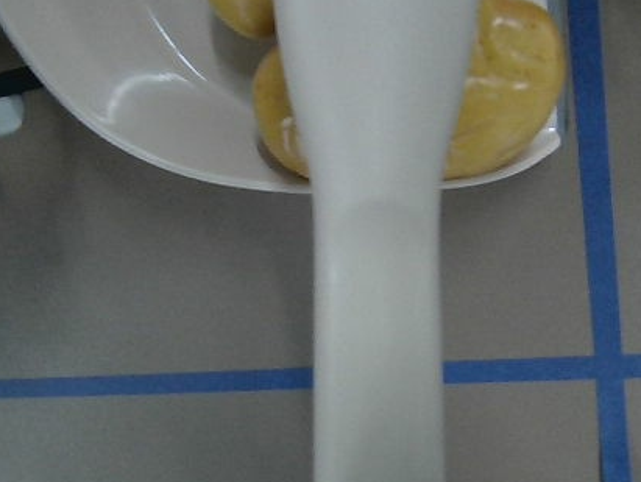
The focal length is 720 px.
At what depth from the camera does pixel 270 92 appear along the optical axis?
210 millimetres

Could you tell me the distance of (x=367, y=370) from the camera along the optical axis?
0.387ft

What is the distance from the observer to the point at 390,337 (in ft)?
0.387

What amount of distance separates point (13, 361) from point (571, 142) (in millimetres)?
261

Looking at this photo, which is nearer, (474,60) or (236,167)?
(474,60)

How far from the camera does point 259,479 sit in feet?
1.079

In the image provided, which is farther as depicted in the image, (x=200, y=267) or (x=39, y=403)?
(x=39, y=403)

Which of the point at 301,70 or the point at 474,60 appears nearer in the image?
the point at 301,70

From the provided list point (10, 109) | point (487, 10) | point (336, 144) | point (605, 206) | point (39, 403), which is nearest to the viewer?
point (336, 144)

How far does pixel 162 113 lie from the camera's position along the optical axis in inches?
9.66

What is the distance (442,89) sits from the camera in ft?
0.387

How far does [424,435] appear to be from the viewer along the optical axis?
0.392ft

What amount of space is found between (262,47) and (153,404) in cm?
16.8

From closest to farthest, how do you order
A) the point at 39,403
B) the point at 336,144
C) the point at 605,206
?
the point at 336,144
the point at 605,206
the point at 39,403

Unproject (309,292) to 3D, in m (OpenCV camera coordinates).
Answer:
(-0.004, 0.021, 0.292)

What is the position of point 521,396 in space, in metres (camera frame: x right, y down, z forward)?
(0.078, 0.061, 0.287)

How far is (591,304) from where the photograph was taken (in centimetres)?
26.9

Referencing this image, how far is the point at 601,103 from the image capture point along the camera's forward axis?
24.3 centimetres

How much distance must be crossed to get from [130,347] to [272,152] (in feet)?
0.465

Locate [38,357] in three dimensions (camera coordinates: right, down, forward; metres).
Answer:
(-0.129, 0.053, 0.333)

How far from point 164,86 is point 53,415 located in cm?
17.6

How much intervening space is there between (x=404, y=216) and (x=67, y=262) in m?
0.231

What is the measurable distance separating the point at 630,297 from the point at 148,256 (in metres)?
0.189
